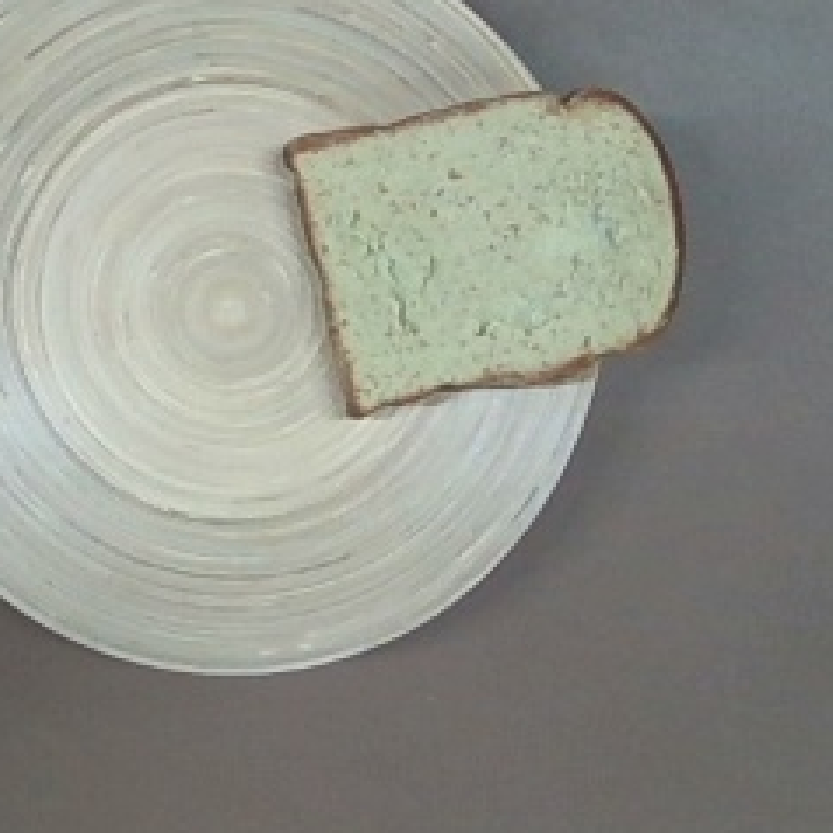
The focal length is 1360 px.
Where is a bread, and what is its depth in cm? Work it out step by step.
Position in the image: (495, 239)
Opposite edges: (320, 280), (677, 209)
Apparent span = sqrt((677 - 320)**2 + (280 - 209)**2) = 364 px
True span ~ 14.0 cm
Distance = focal length * true span / apparent span = 1360 * 14.0 / 364 = 52.3 cm
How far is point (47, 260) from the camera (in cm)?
56.5
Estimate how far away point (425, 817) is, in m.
0.605
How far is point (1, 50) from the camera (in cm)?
53.5
